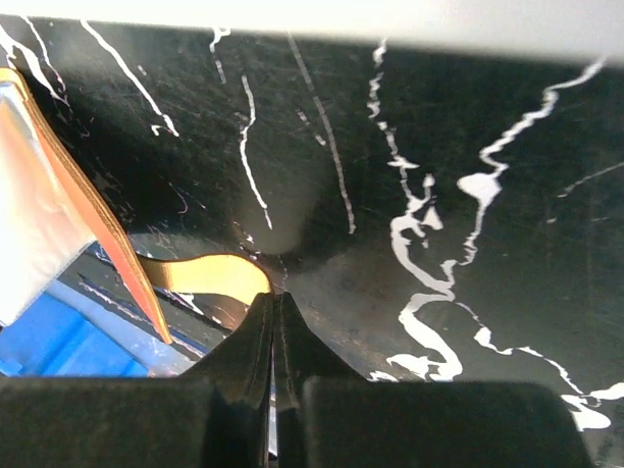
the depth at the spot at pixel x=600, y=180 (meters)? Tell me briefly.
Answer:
The depth of the spot at pixel x=600, y=180 is 0.073 m.
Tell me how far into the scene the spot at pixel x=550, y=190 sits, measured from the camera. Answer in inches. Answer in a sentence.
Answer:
The distance from the camera to the spot at pixel x=550, y=190 is 3.1 in.
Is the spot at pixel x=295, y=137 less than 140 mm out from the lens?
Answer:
Yes
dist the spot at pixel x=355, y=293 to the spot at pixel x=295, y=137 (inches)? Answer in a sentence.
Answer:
The actual distance between the spot at pixel x=355, y=293 and the spot at pixel x=295, y=137 is close to 2.4 in.
